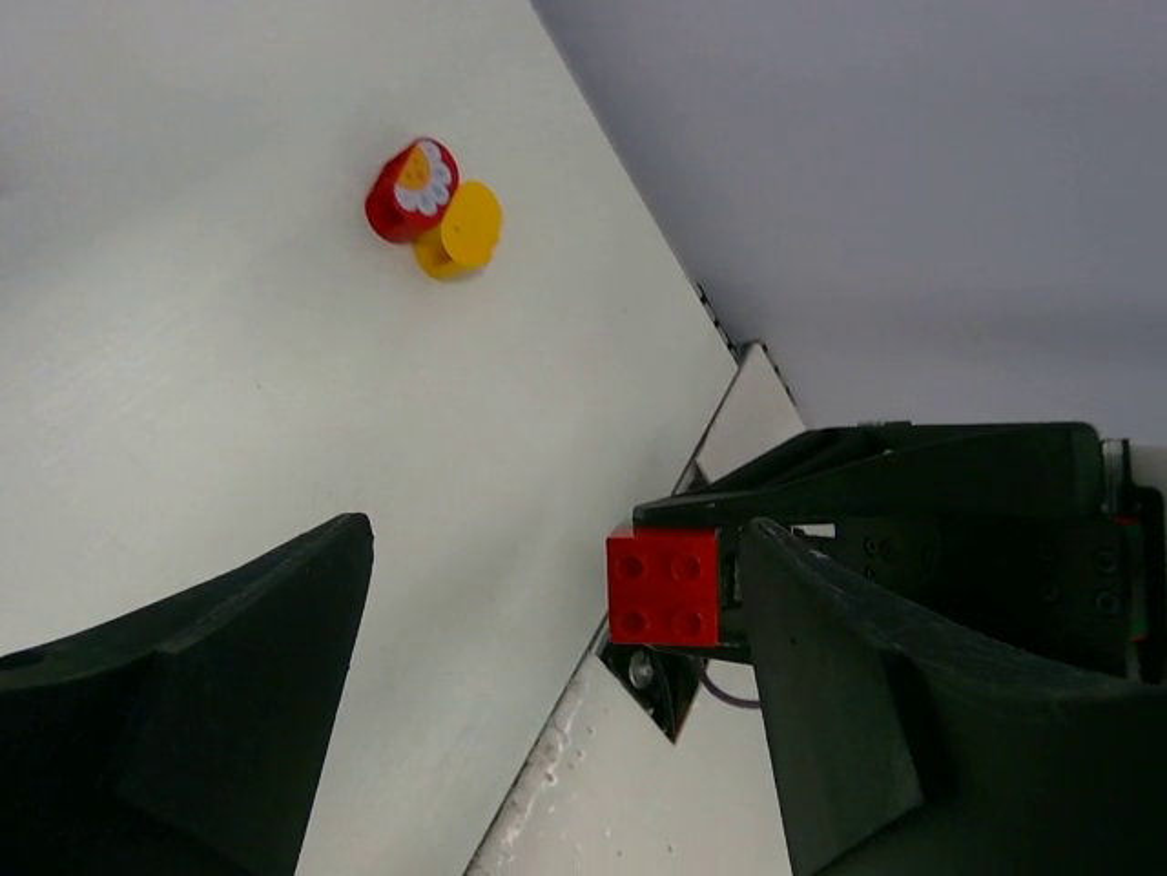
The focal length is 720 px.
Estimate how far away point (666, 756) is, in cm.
57.2
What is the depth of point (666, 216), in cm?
69.3
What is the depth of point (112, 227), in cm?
33.4
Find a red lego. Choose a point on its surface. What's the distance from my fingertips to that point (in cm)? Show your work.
Where the fingertips would meet: at (550, 530), depth ≈ 14.9 cm
Red lego: at (662, 570), depth ≈ 20.4 cm
Ahead = object depth - fingertip depth = 20.4 - 14.9 = 5.5 cm
Right of the fingertips ≈ 3.0 cm
Down from the fingertips ≈ 1.8 cm
Distance = √(ahead² + right² + down²) = √(5.5² + 3.0² + 1.8²) = 6.5 cm
